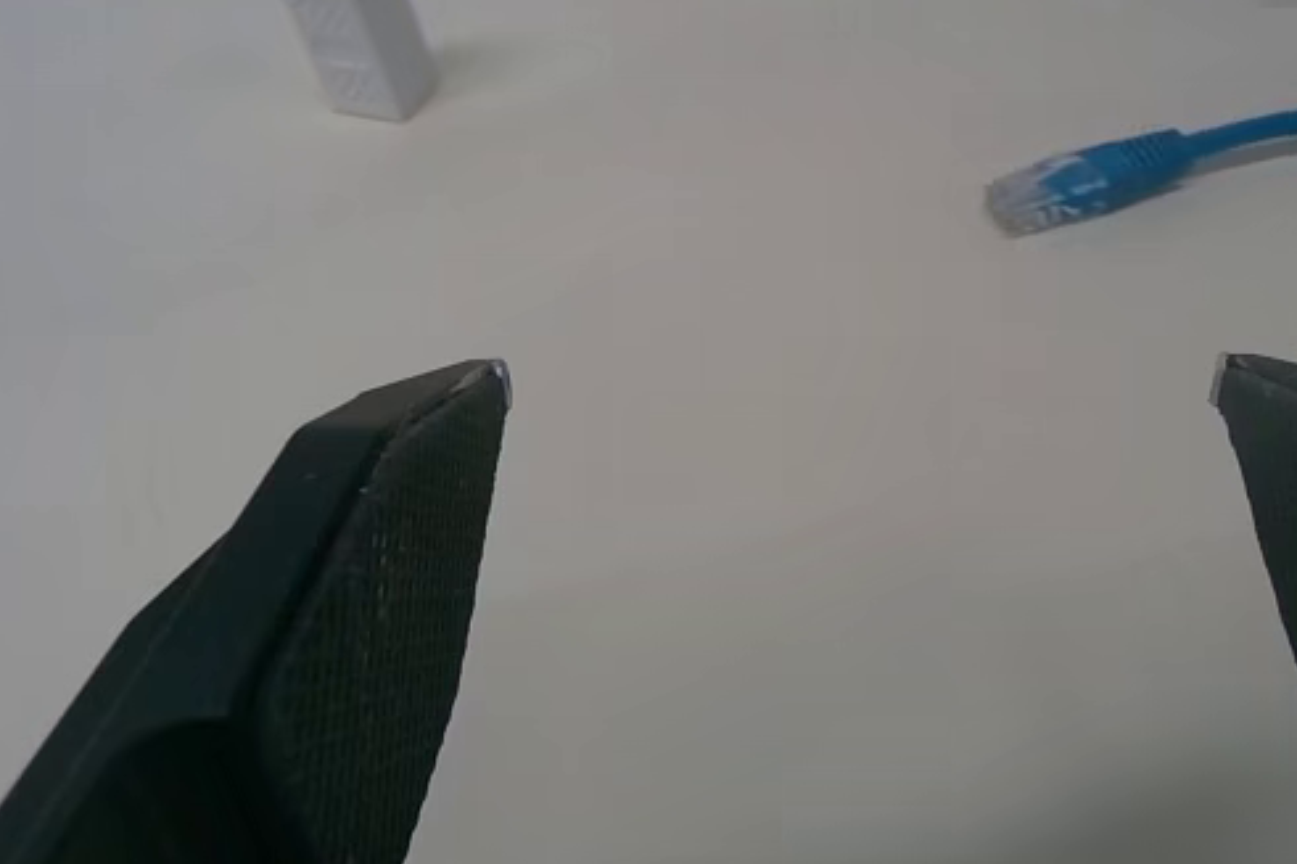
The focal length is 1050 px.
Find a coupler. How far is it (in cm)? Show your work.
Position in the image: (360, 27)
Edge pixels: (308, 51), (415, 13)
Size in the image = √((415 − 308)² + (51 − 13)²) = 114 px
Actual size ≈ 2.4 cm
Depth = focal length × actual size / size in the image = 1050 × 2.4 / 114 = 22.1 cm
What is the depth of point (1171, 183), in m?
0.208
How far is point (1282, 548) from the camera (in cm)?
8.9
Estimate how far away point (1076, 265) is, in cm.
19.4
